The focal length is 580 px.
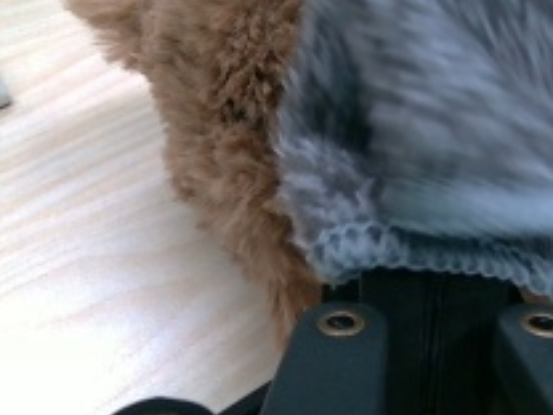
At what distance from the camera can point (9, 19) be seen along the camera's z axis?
0.27 metres

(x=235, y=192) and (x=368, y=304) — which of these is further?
(x=235, y=192)

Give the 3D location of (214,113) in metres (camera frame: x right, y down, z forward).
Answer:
(-0.013, -0.020, 0.128)

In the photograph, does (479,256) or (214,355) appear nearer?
(479,256)

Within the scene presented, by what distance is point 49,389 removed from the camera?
0.544 feet

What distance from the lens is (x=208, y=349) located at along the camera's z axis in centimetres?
17.2

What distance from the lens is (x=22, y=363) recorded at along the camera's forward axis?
0.17 meters

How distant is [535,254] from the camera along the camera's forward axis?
0.08m

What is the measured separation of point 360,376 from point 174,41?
0.292ft

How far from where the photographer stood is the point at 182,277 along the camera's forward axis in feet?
0.61

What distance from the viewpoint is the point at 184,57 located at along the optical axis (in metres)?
0.13

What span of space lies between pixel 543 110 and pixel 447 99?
0.044 ft

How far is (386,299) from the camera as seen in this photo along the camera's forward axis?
8.4cm

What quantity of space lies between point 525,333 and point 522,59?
4.2cm

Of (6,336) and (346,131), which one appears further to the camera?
(6,336)

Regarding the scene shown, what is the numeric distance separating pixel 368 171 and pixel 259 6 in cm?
4.9

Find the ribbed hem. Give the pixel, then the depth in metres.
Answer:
(421, 248), 0.082 metres

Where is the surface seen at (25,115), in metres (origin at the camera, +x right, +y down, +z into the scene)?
(-0.093, -0.035, 0.232)
